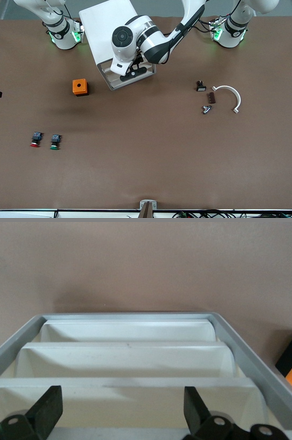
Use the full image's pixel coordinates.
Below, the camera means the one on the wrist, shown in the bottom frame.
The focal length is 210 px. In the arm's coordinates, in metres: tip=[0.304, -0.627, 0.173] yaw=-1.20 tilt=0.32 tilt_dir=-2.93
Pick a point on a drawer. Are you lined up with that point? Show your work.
Drawer: at (124, 400)
Going straight down, the gripper lands at: (123, 397)
Gap right in the image ≈ -0.002 m
Gap up in the image ≈ -0.023 m
Image right, in the arm's axes = (cos(yaw), sin(yaw)) = (cos(-1.20), sin(-1.20)) = (0.362, -0.932)
Image up, in the arm's axes = (-sin(yaw), cos(yaw)) = (0.932, 0.362)
Move = gap right × image right + gap up × image up = -0.002 × (0.362, -0.932) + (-0.023) × (0.932, 0.362) = (-0.022, -0.006) m
Goal = tip + move = (0.304, -0.627) + (-0.022, -0.006) = (0.282, -0.633) m
Distance to move = √((-0.022)² + (-0.006)²) = 0.023 m
Lined up (within 0.02 m)? 0.023 ≥ 0.02, so no
